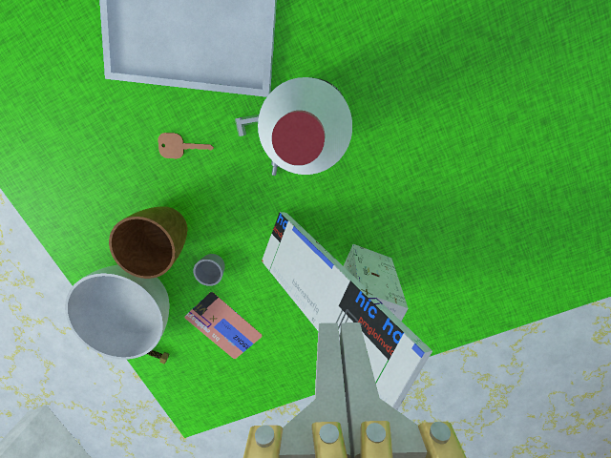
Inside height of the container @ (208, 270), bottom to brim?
1.7 centimetres
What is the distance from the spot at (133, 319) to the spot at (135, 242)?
11.7 centimetres
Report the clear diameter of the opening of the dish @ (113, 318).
10.7 centimetres
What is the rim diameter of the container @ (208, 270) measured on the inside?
2.9 centimetres
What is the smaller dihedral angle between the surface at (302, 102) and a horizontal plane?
62°
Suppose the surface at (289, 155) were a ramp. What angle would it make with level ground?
0°
